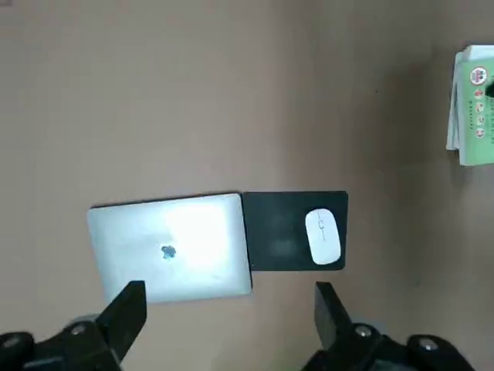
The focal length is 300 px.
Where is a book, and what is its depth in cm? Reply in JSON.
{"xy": [471, 123], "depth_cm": 51.5}
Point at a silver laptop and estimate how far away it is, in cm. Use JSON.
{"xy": [184, 245], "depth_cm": 58.7}
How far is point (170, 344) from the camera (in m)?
0.64
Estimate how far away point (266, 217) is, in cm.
58.5
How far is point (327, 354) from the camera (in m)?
0.08
